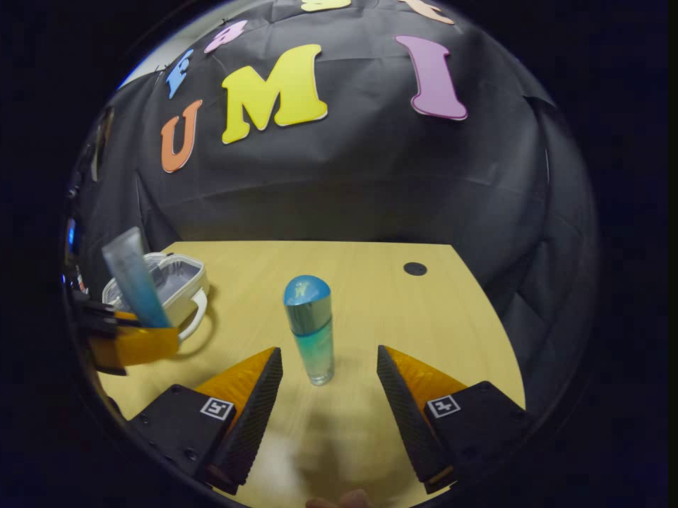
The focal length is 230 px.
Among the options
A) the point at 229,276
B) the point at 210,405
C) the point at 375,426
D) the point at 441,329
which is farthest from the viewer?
the point at 229,276

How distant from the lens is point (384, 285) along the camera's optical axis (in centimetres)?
47.6

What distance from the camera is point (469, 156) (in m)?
0.55

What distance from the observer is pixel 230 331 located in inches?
13.70

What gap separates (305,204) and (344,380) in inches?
22.33

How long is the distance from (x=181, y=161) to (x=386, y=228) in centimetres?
77.7

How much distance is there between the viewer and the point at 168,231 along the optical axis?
777mm

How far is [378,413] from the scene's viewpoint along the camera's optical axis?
0.21m

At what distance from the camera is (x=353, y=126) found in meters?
0.54

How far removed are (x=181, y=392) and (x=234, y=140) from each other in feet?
2.51

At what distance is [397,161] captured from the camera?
0.59 meters

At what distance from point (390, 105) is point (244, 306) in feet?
2.18

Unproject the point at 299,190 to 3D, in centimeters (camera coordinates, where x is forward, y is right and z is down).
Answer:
(66.3, -11.3, -21.9)

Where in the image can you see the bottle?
(310, 328)

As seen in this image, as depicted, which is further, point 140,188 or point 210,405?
point 140,188

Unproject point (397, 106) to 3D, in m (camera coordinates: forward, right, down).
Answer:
(0.493, 0.162, -0.453)

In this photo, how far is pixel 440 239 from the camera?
2.277ft

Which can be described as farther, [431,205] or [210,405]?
[431,205]
